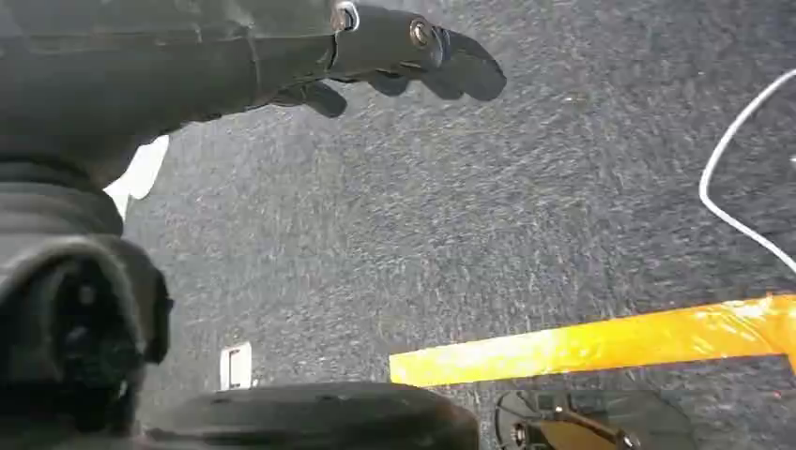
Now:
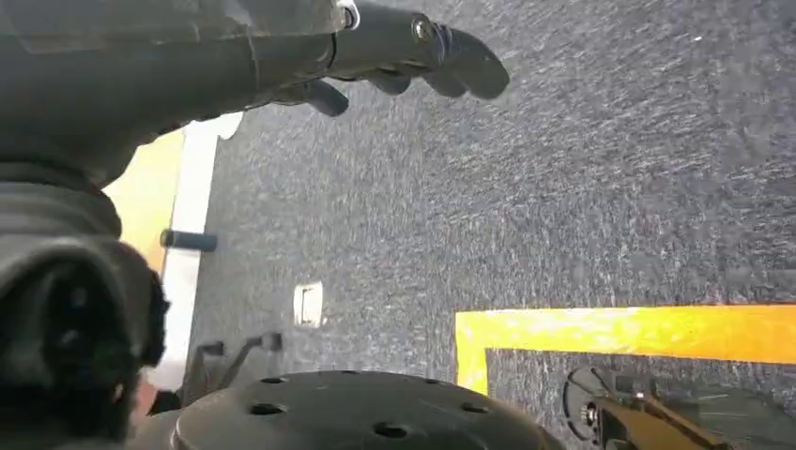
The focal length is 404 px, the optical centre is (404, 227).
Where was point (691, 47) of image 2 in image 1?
[565, 105]
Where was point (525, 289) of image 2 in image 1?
[451, 325]
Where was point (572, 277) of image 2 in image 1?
[492, 309]
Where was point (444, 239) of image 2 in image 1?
[373, 285]
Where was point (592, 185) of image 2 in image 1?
[500, 223]
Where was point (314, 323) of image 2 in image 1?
[244, 386]
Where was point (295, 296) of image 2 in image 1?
[221, 360]
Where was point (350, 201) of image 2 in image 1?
[277, 255]
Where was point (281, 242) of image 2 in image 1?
[203, 304]
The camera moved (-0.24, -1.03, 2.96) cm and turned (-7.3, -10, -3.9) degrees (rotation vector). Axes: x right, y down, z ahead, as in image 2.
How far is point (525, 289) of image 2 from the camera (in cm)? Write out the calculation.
Match in image 1: (451, 325)
Lens distortion: small
With the camera's turn undone = (451, 325) rotated by (7.3, 10, 3.9) degrees = (518, 280)
Shift in y = 280 - 289 = -9 px, too small to triangulate
Estimated depth ≈ 57.6 cm
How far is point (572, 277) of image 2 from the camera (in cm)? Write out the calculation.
Match in image 1: (492, 309)
Lens distortion: small
With the camera's turn undone = (492, 309) rotated by (7.3, 10, 3.9) degrees = (563, 268)
Shift in x = 563 - 572 = -9 px, too small to triangulate
Estimated depth ≈ 53.6 cm
